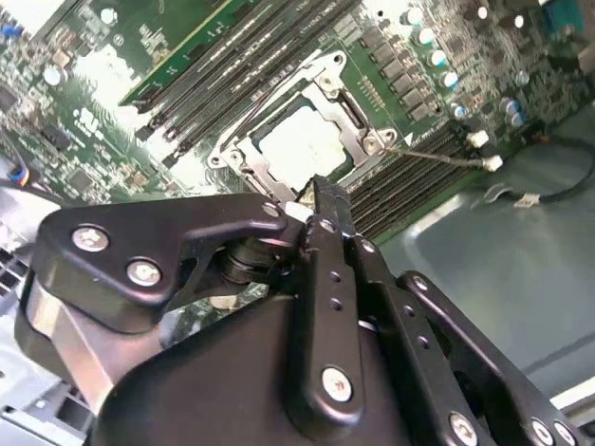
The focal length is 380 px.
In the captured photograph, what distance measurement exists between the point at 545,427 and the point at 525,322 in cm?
10.0

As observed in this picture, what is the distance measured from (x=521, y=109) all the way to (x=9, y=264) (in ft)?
1.156

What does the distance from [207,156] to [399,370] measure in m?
0.188

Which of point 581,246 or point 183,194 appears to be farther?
point 183,194

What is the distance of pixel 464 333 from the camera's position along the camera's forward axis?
102mm

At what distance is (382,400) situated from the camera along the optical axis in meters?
0.072

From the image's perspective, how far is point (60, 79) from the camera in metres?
0.206

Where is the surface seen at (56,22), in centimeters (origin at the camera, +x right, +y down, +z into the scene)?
(-12.6, -10.5, 19.4)

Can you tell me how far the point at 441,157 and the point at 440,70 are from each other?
5.2 cm

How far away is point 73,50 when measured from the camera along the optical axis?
20.2 centimetres

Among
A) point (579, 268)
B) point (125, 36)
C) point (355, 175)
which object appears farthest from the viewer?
point (355, 175)

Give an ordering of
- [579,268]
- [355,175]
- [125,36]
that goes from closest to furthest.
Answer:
[579,268], [125,36], [355,175]

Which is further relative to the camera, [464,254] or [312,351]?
[464,254]

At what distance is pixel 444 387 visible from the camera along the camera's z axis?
7.2cm

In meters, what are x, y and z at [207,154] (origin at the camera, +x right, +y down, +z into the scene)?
(-0.056, -0.043, 0.233)

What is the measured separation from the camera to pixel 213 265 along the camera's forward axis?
0.355ft

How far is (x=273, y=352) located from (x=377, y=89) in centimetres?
18.9

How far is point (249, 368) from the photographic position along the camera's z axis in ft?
0.216

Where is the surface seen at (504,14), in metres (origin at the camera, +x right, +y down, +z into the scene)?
(0.115, -0.116, 0.207)

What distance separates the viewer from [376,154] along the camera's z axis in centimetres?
23.6

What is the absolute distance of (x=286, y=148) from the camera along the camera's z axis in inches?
8.91

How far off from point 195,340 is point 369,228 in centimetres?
20.6
